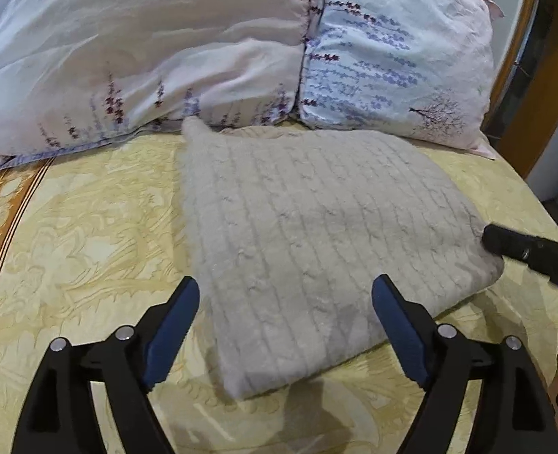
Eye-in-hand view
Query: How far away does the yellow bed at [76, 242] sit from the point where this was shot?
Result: It's roughly 16.8 cm from the lens.
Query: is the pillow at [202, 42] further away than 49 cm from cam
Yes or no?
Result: no
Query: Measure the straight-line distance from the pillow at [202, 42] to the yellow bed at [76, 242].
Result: It comes to 23.4 cm.
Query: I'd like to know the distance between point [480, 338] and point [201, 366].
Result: Around 23.0 cm.
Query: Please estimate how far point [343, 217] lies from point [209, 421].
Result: roughly 15.2 cm
